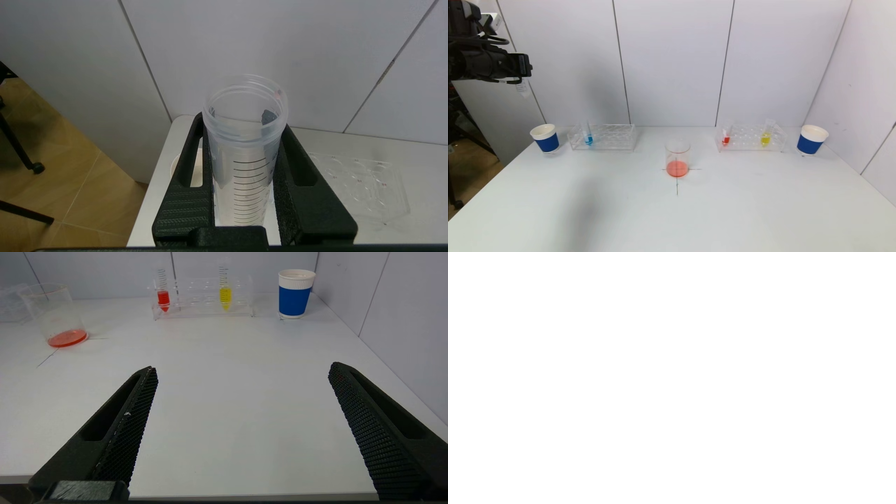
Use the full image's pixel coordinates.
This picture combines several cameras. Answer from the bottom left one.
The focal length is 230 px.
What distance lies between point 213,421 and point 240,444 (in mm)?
48

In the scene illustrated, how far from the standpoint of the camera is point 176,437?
0.878 ft

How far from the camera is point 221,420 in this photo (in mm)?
286

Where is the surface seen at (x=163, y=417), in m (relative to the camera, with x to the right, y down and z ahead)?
(-0.081, 0.047, 0.294)

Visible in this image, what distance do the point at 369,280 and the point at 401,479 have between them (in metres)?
0.443

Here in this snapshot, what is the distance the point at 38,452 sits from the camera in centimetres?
25.7

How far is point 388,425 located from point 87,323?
0.622 m

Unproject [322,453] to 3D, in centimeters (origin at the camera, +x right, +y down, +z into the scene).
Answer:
(10.4, 7.8, 24.5)

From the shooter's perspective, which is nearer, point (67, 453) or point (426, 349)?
point (67, 453)

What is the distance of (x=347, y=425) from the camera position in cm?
27.2

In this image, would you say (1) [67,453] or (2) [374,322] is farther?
(2) [374,322]

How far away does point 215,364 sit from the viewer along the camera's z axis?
385 mm

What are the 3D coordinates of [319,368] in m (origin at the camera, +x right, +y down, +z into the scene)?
(0.152, -0.020, 0.369)

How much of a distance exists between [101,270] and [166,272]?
0.185 metres

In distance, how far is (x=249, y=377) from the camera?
356 mm

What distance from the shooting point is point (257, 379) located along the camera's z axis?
0.350 meters

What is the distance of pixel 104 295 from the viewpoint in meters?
0.687

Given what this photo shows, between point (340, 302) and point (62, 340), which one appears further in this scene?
point (340, 302)

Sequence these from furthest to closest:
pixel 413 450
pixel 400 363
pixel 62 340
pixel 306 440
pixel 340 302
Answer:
pixel 340 302, pixel 62 340, pixel 400 363, pixel 306 440, pixel 413 450

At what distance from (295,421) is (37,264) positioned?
31.48 inches

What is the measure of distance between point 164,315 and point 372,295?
1.421 ft

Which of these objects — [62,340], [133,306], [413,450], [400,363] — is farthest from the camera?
[133,306]

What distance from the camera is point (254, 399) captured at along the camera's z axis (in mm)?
317
